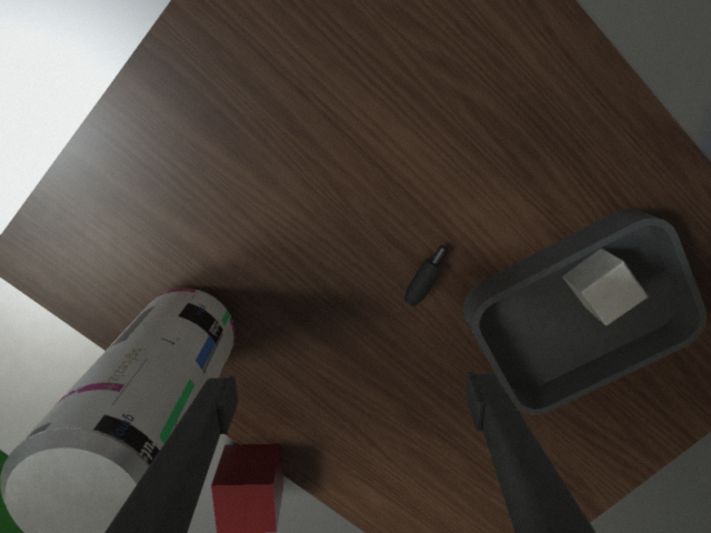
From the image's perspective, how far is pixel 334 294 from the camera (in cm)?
28.9

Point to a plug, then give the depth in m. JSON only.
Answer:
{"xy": [424, 278], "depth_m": 0.275}

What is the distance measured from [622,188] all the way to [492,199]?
7.1cm

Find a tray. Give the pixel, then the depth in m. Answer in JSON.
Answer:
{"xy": [566, 333], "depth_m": 0.298}

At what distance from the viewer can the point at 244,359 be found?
0.989ft

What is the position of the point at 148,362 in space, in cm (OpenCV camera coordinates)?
(-8.5, 3.9, 20.6)

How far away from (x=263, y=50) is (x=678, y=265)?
242mm

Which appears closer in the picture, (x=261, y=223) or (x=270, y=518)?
(x=261, y=223)

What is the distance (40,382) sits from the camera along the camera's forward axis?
30.6 centimetres

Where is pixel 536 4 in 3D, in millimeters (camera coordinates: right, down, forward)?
(87, -127, 243)

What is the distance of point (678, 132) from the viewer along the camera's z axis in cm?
26.4

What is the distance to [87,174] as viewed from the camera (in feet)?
0.867

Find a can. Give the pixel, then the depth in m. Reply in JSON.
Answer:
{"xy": [117, 416], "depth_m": 0.173}

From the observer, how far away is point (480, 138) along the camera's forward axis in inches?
10.35

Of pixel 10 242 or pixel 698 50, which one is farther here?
pixel 10 242

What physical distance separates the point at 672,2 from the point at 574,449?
0.262 meters

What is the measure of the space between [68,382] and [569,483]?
1.077 ft

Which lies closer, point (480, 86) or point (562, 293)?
point (480, 86)

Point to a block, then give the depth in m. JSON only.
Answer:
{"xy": [606, 285], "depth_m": 0.260}

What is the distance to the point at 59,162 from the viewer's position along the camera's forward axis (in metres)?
0.262

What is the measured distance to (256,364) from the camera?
0.993 ft
